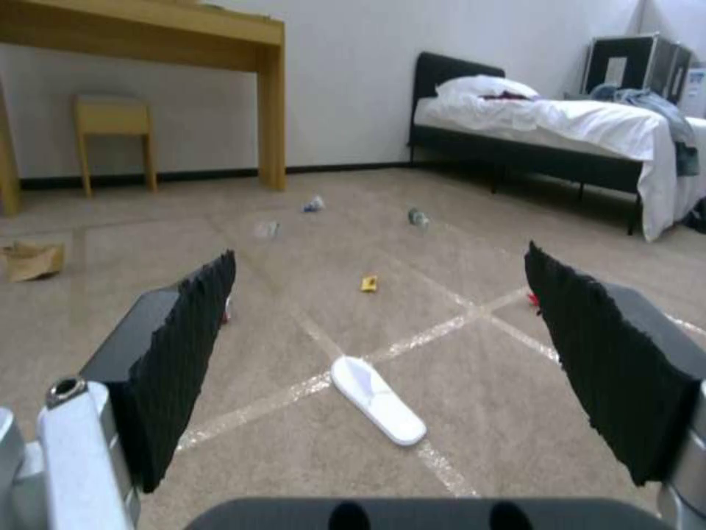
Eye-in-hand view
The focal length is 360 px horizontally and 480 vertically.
Sanity check: how long is the white slipper at pixel 377,398 really (cm)? A rough figure will do. Don't use digits. -> Twenty-seven centimetres.
